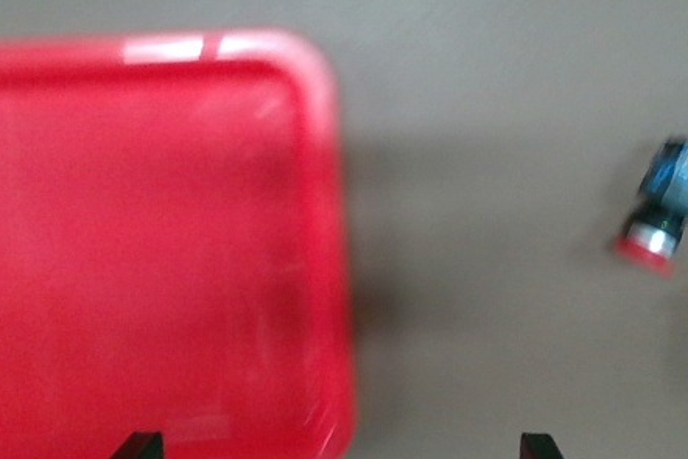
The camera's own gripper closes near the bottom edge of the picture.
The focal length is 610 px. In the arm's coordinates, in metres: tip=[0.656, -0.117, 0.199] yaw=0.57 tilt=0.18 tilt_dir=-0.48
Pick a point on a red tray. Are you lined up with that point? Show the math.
Red tray: at (97, 259)
Where the gripper would land: (334, 249)
Gap right in the picture ≈ -0.143 m
Gap up in the picture ≈ -0.006 m
Picture right, in the arm's axes = (cos(yaw), sin(yaw)) = (cos(0.57), sin(0.57)) = (0.842, 0.540)
Picture up, in the arm's axes = (-sin(yaw), cos(yaw)) = (-0.540, 0.842)
Move = gap right × picture right + gap up × picture up = -0.143 × (0.842, 0.540) + (-0.006) × (-0.540, 0.842) = (-0.117, -0.082) m
Target = tip + move = (0.656, -0.117) + (-0.117, -0.082) = (0.539, -0.199) m
Length of the move = √((-0.117)² + (-0.082)²) = 0.143 m
Lined up (within 0.02 m)? 0.143 ≥ 0.02, so no
